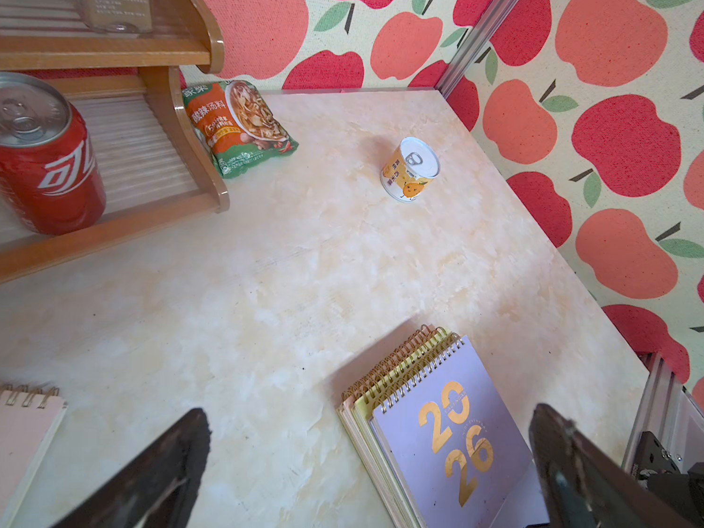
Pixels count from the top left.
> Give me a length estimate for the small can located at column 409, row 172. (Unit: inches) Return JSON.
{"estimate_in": 3.7}
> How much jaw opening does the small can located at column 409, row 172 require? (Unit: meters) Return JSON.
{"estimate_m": 0.065}
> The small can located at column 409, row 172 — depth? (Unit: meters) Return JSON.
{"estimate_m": 0.466}
